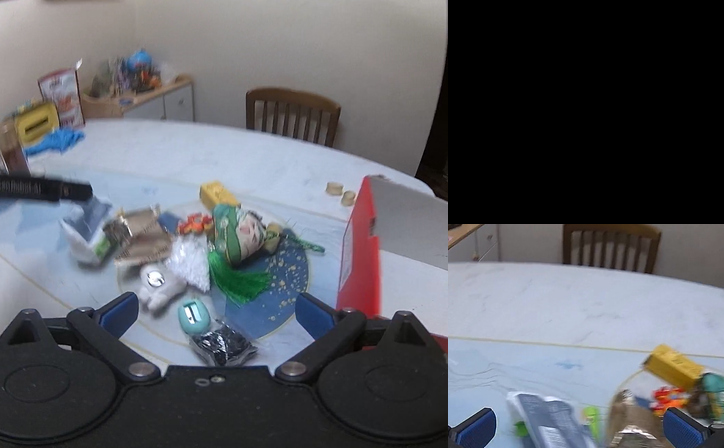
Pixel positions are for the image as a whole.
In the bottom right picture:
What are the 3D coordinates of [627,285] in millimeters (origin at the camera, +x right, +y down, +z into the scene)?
(93, -115, 574)

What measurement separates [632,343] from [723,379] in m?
0.162

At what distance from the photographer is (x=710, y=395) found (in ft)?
0.887

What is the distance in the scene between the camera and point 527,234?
1.201 m

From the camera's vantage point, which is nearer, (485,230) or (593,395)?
(593,395)

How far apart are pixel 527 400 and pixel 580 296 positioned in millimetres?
317

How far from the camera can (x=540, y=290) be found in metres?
0.520

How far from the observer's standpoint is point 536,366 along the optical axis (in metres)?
0.345

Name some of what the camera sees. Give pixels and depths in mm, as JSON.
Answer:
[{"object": "brown foil packet", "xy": [635, 433], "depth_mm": 214}, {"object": "wooden chair", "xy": [611, 244], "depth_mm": 1205}, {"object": "tassel", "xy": [723, 398], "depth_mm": 261}]

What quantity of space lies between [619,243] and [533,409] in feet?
3.694

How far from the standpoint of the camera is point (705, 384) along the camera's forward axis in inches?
10.93

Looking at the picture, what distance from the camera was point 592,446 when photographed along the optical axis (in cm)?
21.5

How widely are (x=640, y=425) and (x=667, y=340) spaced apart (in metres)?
0.227

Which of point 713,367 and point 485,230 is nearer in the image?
point 713,367

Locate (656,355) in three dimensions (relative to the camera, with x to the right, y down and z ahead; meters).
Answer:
(0.093, 0.025, 0.335)

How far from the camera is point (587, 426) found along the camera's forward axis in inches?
10.50

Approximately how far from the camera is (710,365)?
1.244 ft

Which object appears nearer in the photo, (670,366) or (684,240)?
(670,366)
